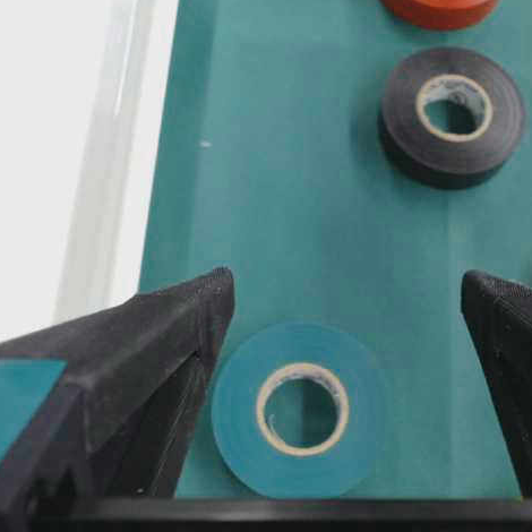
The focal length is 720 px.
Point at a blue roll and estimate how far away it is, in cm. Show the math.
Pixel: (285, 353)
Edge pixels: (212, 410), (385, 410)
Span in the image = 385 - 212 = 173 px
Actual span ≈ 7.0 cm
Distance from the camera = focal length × actual span / span in the image = 720 × 7.0 / 173 = 29.1 cm
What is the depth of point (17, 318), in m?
0.303
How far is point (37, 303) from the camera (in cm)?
30.7
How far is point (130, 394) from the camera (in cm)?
10.5
